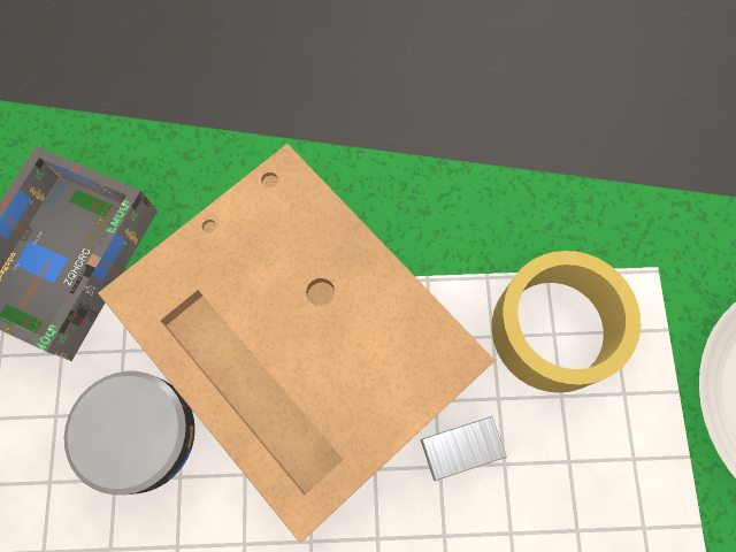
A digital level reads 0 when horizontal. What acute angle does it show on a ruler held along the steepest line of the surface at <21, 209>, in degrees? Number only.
90
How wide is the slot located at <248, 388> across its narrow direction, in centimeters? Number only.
3.2
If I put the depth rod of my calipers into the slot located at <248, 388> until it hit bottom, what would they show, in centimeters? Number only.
1.5
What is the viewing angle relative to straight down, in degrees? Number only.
17
